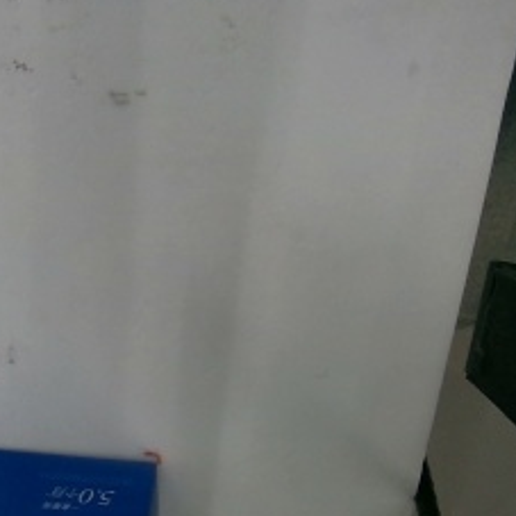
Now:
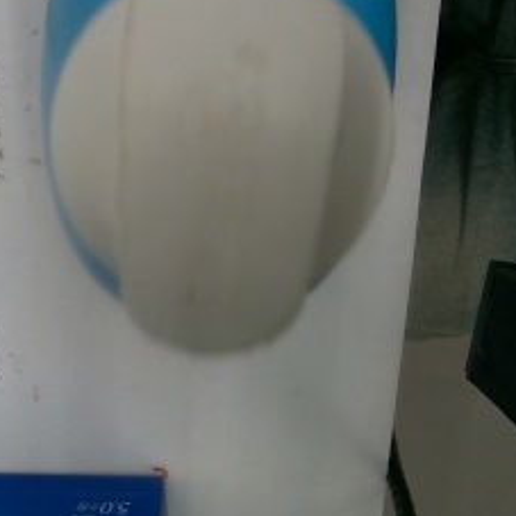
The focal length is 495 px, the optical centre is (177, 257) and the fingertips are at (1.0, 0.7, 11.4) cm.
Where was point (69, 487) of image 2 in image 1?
[43, 468]
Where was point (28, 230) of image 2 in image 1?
[9, 155]
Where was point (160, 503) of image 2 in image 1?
[151, 494]
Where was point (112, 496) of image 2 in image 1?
[95, 482]
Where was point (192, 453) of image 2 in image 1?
[194, 443]
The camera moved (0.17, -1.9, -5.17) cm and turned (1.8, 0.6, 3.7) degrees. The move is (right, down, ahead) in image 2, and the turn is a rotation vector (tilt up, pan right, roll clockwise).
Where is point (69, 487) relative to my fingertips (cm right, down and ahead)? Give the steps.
Match in image 1: (43, 468)
Lens distortion: small
Corrected for the turn = (43, 468) rotated by (-1.8, -0.6, -3.7) degrees = (50, 496)
Parallax in x = 50 − 69 = -19 px
Pixels from centre = 50 − 177 = -127 px
Depth = (focal length × move right − pixels from centre × move ahead) / parallax = (495 × 0.17 − (-127) × (-5.17)) / (-19) = (84.15 − 656.59) / (-19) = -572.44 / (-19) = 30.1 cm
Right of the camera = (x − centre x) × depth / focal length = (69 − 177) × 30.1 / 495 = -6.6 cm
Down from the camera = (y − centre y) × depth / focal length = (487 − 257) × 30.1 / 495 = 14.0 cm
Offset = (right, down, depth) − fingertips = (-6.6, 14.0, 30.1) − (1.0, 0.7, 11.4) = (-7.6, 13.3, 18.7) cm
Between the fingers? no
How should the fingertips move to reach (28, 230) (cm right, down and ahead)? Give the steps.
Match in image 1: (9, 155)
Lens distortion: small
Corrected for the turn = (9, 155) rotated by (-1.8, -0.6, -3.7) degrees = (-2, 182)
Parallax in y = 182 − 230 = -48 px
Pixels from centre = 182 − 257 = -75 px
Depth = (focal length × move down − pixels from centre × move ahead) / parallax = (495 × (-1.9) − (-75) × (-5.17)) / (-48) = (-940.5 − 387.75) / (-48) = -1328.25 / (-48) = 27.7 cm
Right of the camera = (x − centre x) × depth / focal length = (28 − 177) × 27.7 / 495 = -8.3 cm
Down from the camera = (y − centre y) × depth / focal length = (230 − 257) × 27.7 / 495 = -1.5 cm
Offset = (right, down, depth) − fingertips = (-8.3, -1.5, 27.7) − (1.0, 0.7, 11.4) = (-9.3, -2.2, 16.3) cm
Between the fingers? no
